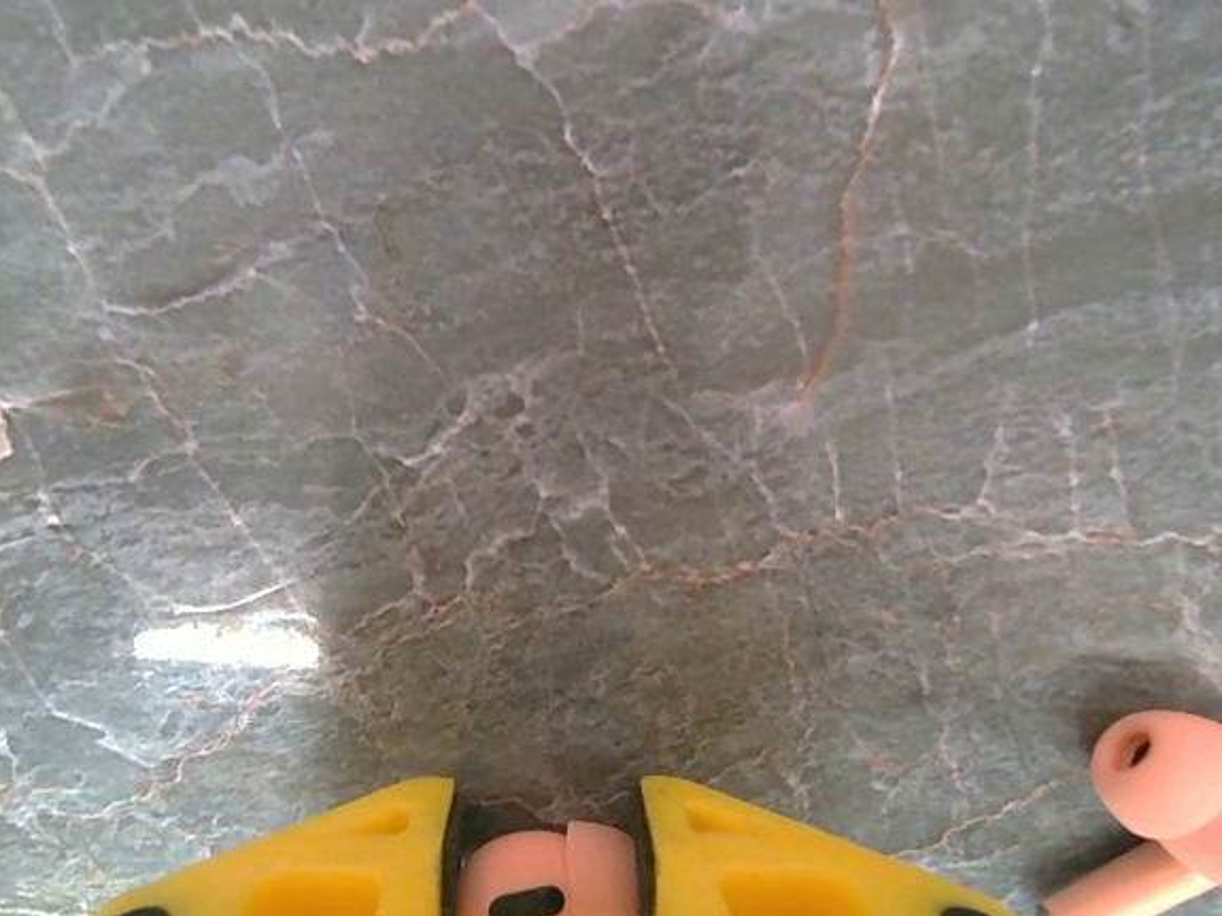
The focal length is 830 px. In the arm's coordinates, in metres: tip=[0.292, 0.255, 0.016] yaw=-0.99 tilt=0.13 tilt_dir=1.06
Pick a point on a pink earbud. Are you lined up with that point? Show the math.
Pink earbud: at (1159, 759)
Where the gripper would land: (553, 815)
Offset right in the picture ≈ 0.059 m
Offset up in the picture ≈ 0.014 m
Picture right, in the arm's axes = (cos(yaw), sin(yaw)) = (cos(-0.99), sin(-0.99)) = (0.549, -0.836)
Picture up, in the arm's axes = (-sin(yaw), cos(yaw)) = (0.836, 0.549)
Move = offset right × picture right + offset up × picture up = 0.059 × (0.549, -0.836) + 0.014 × (0.836, 0.549) = (0.044, -0.042) m
New position = tip + move = (0.292, 0.255) + (0.044, -0.042) = (0.336, 0.213) m
Length of the move = √(0.044² + (-0.042)²) = 0.061 m
Lined up (within 0.02 m)? 0.061 ≥ 0.02, so no
